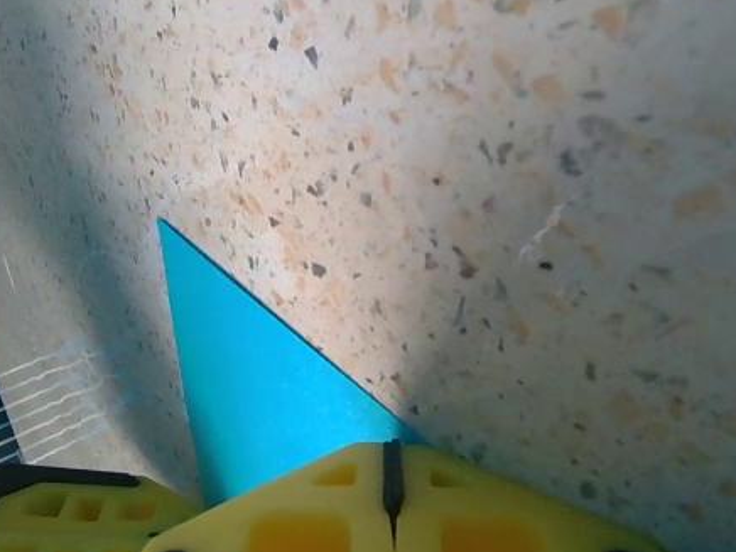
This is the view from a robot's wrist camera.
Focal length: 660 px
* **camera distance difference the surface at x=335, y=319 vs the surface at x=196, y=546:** 3.4 cm
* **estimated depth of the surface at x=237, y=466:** 15.7 cm
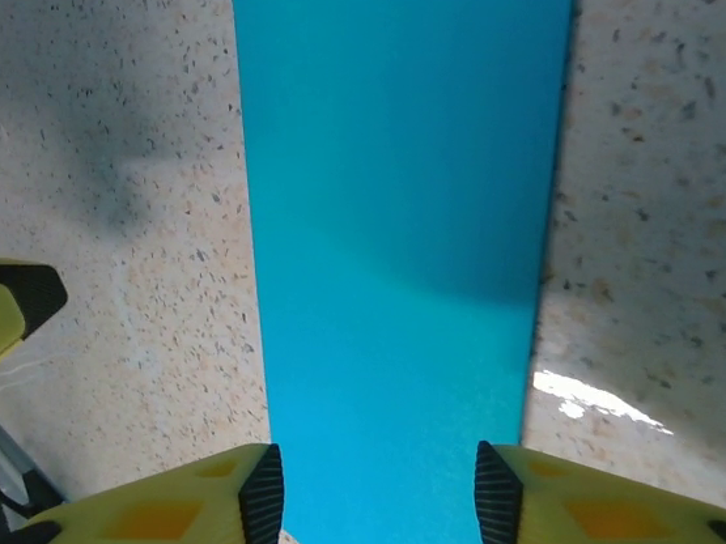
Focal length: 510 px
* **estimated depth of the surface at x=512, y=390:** 11.6 cm
